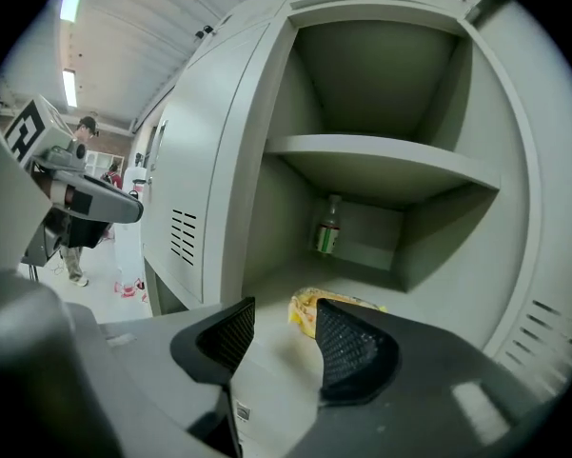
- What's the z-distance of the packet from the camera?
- About 134 mm
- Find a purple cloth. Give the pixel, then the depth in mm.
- No purple cloth visible
